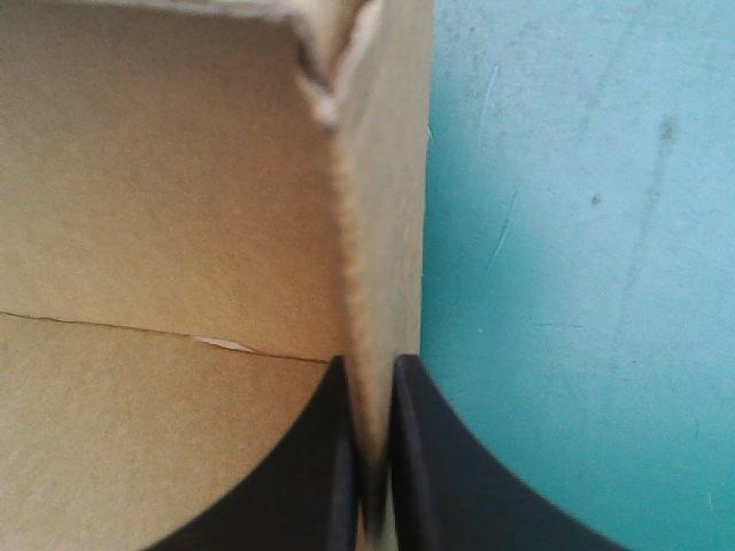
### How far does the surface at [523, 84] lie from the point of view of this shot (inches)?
9.2

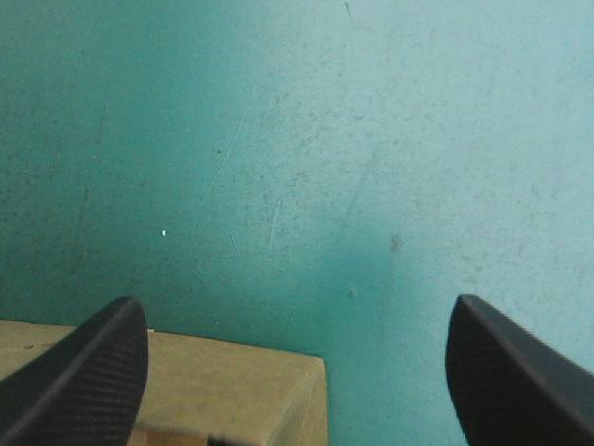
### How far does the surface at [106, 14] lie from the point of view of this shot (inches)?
13.2

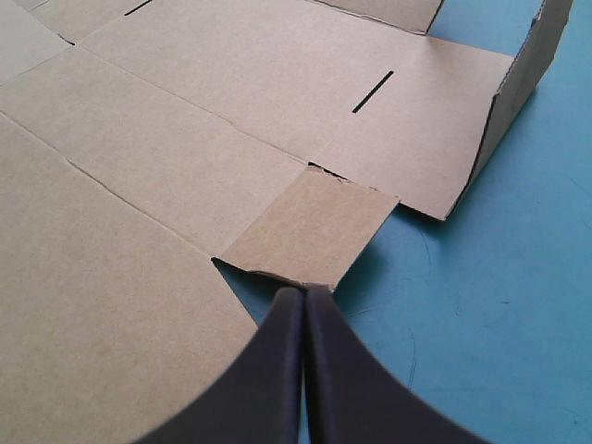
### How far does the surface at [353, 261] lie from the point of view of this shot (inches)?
9.9

